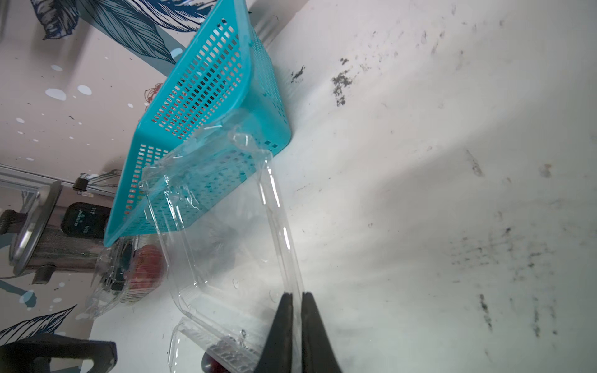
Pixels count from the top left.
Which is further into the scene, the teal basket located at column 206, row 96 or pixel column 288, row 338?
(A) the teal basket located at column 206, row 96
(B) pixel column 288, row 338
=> (A)
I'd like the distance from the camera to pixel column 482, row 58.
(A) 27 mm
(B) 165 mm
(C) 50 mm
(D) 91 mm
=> (B)
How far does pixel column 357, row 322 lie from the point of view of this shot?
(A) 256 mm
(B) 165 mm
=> (B)
